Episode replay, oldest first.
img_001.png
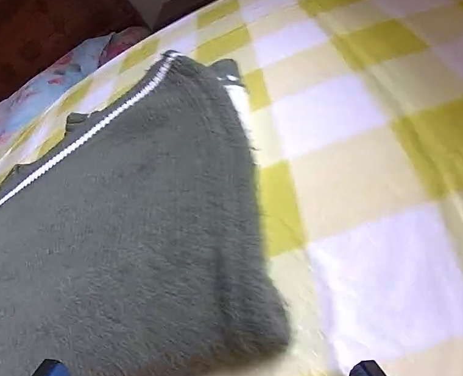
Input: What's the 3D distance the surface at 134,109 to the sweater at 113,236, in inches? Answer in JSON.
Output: {"answer_in": 4.7}
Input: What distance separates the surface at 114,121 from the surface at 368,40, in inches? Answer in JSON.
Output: {"answer_in": 8.1}
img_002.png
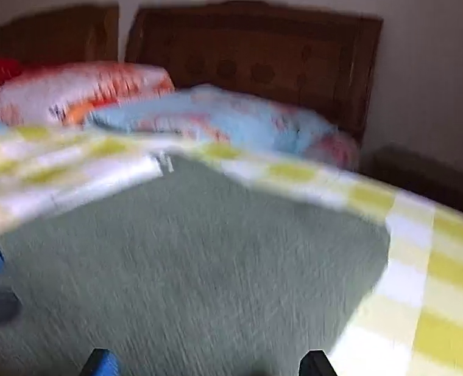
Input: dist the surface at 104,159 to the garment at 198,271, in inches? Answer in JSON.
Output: {"answer_in": 14.1}
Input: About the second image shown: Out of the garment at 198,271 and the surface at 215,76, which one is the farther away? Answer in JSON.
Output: {"answer": "surface at 215,76"}
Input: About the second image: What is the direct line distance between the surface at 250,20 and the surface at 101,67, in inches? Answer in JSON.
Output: {"answer_in": 32.5}
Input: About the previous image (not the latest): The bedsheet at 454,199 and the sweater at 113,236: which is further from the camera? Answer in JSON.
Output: {"answer": "sweater"}
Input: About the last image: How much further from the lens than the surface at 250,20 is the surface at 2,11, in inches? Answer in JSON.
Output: {"answer_in": 48.7}
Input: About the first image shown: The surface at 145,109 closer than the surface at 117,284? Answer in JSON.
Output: {"answer": false}
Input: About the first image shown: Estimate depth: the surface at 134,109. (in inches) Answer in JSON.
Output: {"answer_in": 11.0}
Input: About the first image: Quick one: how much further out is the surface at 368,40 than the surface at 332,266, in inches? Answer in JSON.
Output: {"answer_in": 4.1}
